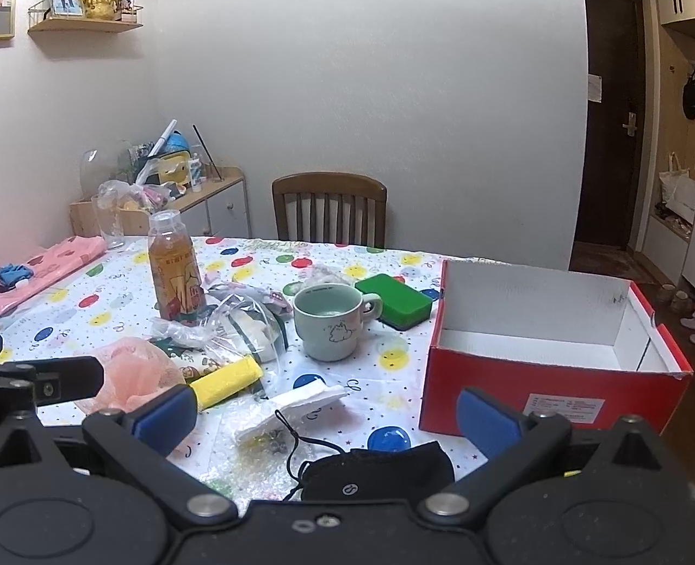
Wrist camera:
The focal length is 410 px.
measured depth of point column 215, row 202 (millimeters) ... 1292
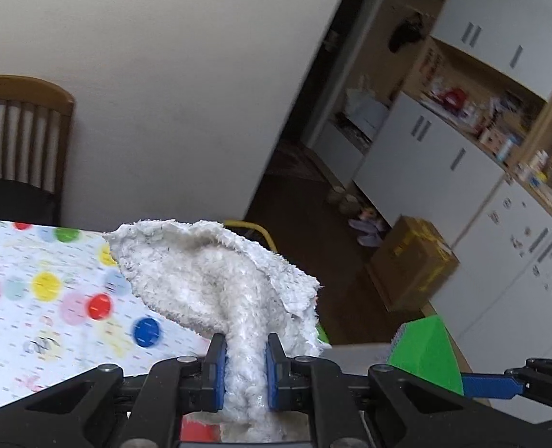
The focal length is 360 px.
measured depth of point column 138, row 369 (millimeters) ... 366
